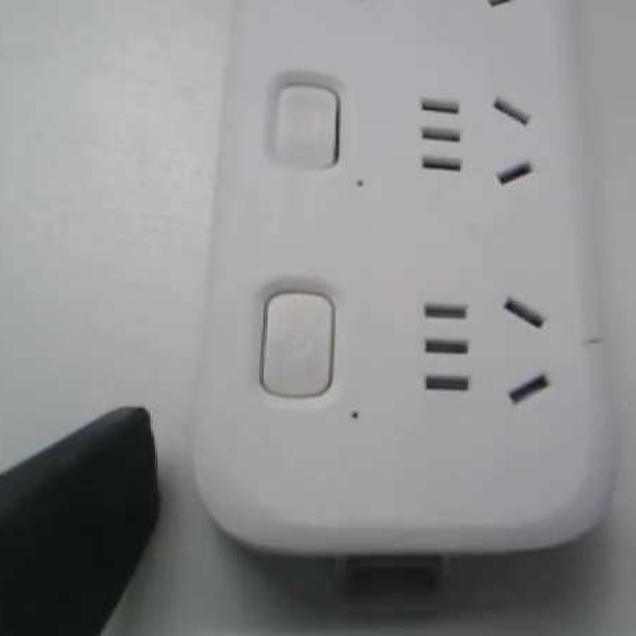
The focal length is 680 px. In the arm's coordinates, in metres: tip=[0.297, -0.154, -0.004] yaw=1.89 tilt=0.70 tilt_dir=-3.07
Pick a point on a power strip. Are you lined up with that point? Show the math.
Power strip: at (405, 389)
Going straight down, the gripper lands at: (422, 486)
Error right in the picture ≈ -0.006 m
Error up in the picture ≈ 0.015 m
Picture right, in the arm's axes = (cos(yaw), sin(yaw)) = (cos(1.89), sin(1.89)) = (-0.314, 0.949)
Picture up, in the arm's axes = (-sin(yaw), cos(yaw)) = (-0.949, -0.314)
Move = error right · picture right + error up · picture up = -0.006 · (-0.314, 0.949) + 0.015 · (-0.949, -0.314) = (-0.012, -0.010) m
Goal = tip + move = (0.297, -0.154) + (-0.012, -0.010) = (0.285, -0.164) m
Length of the move = √((-0.012)² + (-0.010)²) = 0.016 m
Lined up (within 0.02 m)? 0.016 < 0.02, so yes
